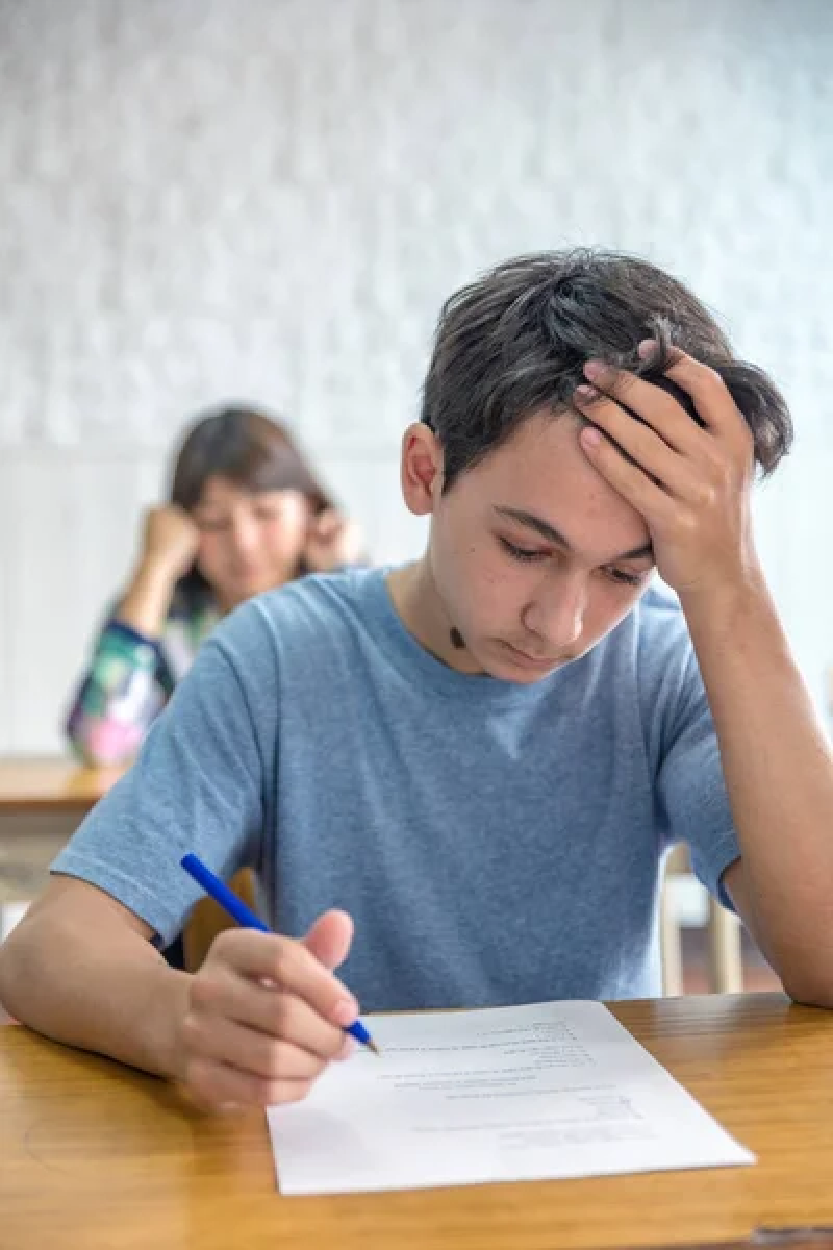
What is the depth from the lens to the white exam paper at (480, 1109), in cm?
86.6
